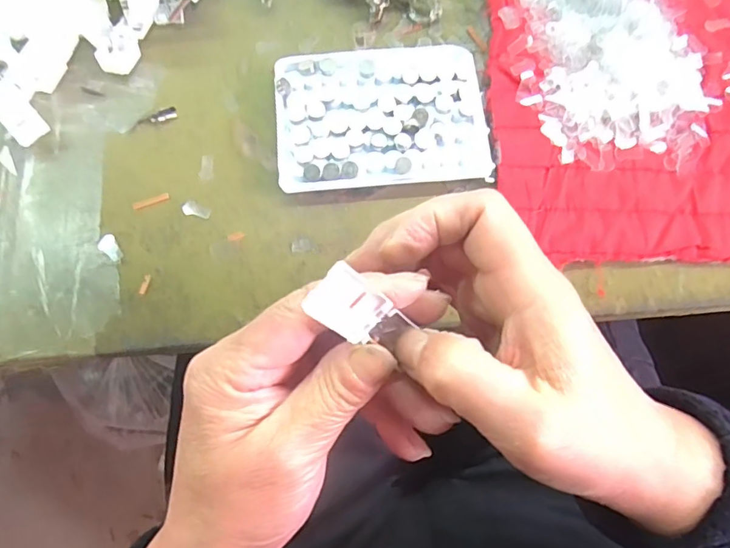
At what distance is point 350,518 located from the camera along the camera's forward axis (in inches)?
12.96

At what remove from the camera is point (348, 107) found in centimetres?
30.7

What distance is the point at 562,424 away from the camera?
0.151m

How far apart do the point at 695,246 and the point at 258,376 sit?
27.1cm

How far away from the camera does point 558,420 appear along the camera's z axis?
151 millimetres

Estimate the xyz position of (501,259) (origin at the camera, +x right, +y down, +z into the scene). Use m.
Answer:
(0.046, -0.005, 0.164)

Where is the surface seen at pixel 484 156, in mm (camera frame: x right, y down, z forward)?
(74, -73, 302)

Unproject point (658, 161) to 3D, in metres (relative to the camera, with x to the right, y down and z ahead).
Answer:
(0.186, -0.071, 0.307)

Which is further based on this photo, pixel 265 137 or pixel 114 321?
pixel 265 137

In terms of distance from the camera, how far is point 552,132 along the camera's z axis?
311mm

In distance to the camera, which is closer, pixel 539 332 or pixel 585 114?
pixel 539 332

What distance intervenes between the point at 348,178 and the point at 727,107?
0.252m

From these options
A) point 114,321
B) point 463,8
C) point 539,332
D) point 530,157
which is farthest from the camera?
point 463,8

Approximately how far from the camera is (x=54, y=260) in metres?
0.287

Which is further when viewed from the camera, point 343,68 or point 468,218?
point 343,68

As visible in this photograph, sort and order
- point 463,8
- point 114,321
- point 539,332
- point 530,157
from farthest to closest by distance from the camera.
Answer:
1. point 463,8
2. point 530,157
3. point 114,321
4. point 539,332

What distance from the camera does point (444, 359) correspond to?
0.156m

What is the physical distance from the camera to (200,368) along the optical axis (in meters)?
0.169

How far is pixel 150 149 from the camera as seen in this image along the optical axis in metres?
0.313

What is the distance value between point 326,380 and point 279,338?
2.2cm

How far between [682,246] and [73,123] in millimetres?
391

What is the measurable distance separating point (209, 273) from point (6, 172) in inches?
5.74

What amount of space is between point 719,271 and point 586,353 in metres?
0.192
